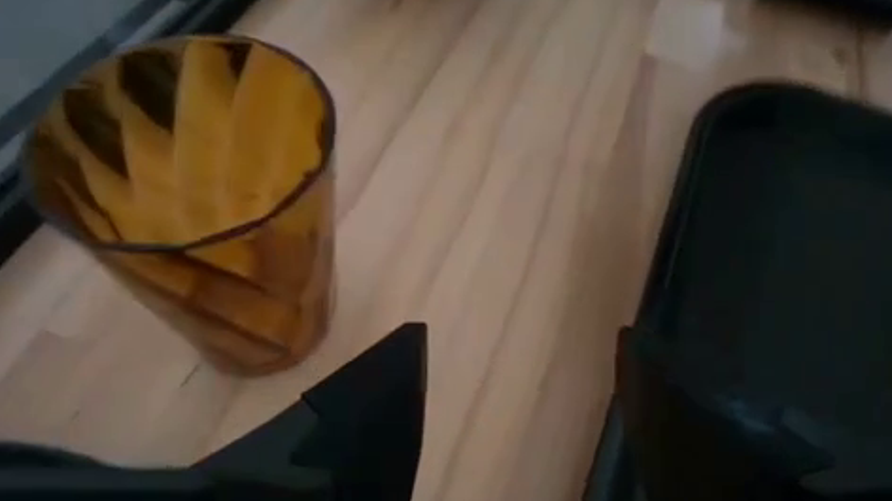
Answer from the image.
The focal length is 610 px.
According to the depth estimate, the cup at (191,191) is 23 cm from the camera.
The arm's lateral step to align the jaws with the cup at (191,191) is 12 cm left.
